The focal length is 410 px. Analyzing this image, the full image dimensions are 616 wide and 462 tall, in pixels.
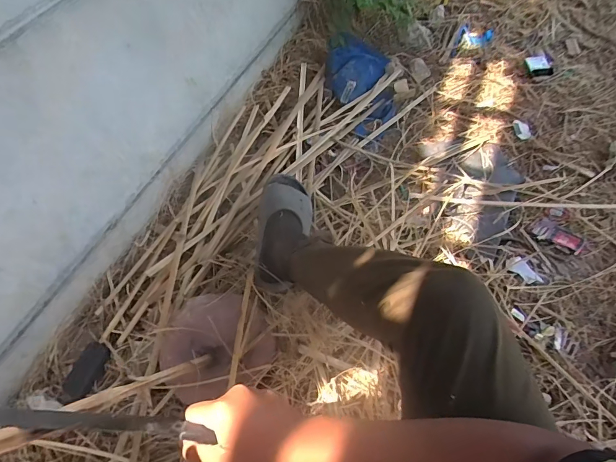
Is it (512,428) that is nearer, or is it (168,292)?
(512,428)

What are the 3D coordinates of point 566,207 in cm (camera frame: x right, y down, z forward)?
(57.0, -5.3, 89.4)

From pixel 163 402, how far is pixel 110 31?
68.1 cm

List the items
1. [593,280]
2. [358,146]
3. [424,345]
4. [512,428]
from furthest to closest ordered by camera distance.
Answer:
[358,146], [593,280], [424,345], [512,428]

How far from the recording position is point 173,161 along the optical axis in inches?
40.21

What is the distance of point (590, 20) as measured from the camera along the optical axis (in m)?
1.27

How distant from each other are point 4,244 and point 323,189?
0.66 m

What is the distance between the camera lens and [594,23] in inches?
49.56

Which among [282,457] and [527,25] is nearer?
[282,457]

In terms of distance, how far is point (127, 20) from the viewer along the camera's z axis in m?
0.77

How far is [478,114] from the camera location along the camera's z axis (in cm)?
110.9

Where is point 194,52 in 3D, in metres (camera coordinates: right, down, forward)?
(-0.273, -0.430, 0.976)

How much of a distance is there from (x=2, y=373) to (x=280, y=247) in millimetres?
569

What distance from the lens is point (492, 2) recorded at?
4.547ft

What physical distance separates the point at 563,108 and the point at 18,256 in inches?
50.35

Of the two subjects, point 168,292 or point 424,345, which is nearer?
point 424,345

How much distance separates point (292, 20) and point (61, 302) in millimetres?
1079

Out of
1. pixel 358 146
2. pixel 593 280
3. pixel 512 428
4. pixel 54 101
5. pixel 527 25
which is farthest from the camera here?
pixel 527 25

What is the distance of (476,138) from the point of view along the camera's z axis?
106.1 centimetres

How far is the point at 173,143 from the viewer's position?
39.79 inches

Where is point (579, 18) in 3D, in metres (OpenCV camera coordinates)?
(0.859, -0.671, 1.284)

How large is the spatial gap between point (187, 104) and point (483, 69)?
2.841 feet

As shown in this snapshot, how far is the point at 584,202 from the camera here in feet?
2.93
